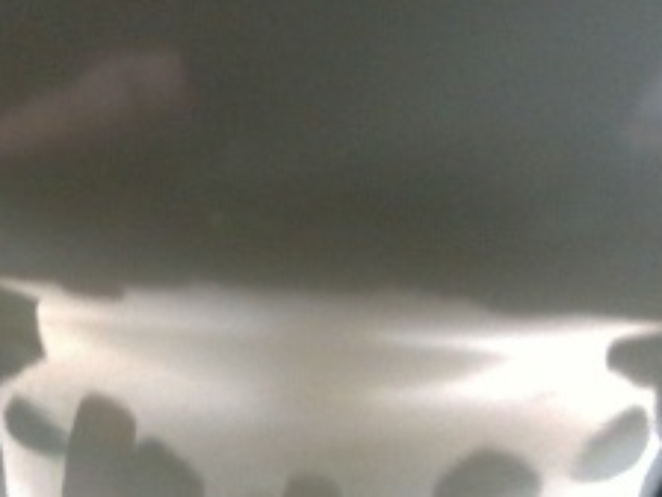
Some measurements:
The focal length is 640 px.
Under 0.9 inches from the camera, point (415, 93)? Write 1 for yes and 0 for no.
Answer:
0
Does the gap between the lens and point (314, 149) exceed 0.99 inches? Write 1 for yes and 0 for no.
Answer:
1
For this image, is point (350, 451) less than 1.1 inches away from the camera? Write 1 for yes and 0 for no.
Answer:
0
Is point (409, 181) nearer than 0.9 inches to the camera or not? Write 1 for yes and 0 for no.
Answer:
0
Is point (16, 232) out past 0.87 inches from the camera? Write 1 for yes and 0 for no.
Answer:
1
